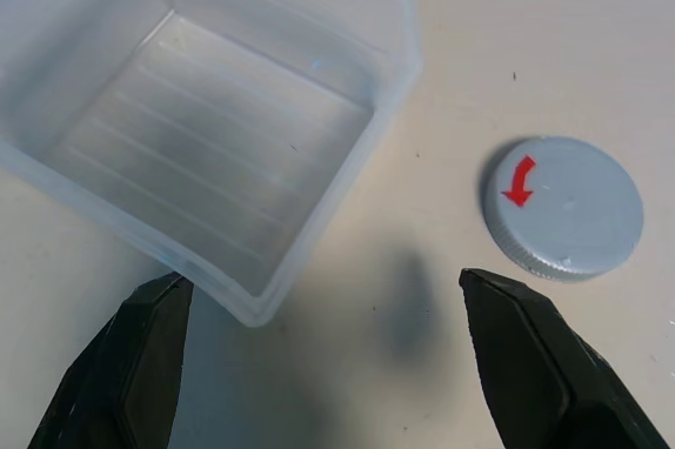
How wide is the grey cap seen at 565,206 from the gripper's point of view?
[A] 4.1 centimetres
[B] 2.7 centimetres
A
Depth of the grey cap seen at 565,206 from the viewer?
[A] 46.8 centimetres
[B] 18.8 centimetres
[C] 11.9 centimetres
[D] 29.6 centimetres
C
